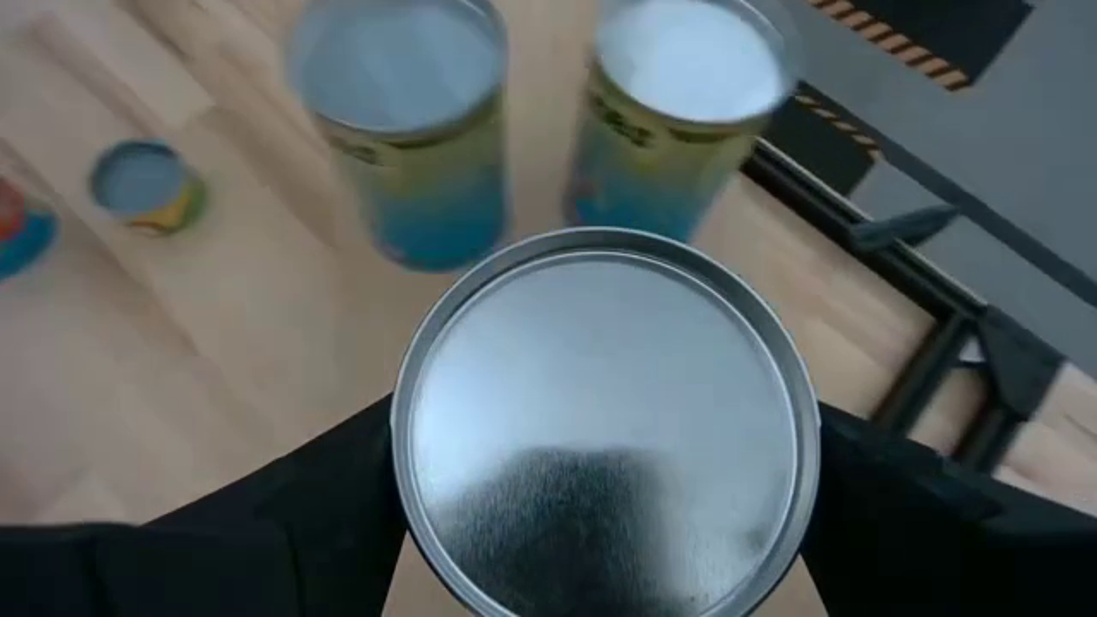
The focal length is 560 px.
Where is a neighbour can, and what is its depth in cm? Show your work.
Pixel: (695, 69)
Edge pixels: (584, 96), (761, 128)
Span in pixels = sqrt((761 - 584)^2 + (128 - 96)^2) = 180 px
True span ≈ 5.9 cm
Distance = focal length * true span / span in pixels = 560 * 5.9 / 180 = 18.4 cm
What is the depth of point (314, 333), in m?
0.39
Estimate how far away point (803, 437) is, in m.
0.09
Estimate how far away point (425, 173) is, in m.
0.18
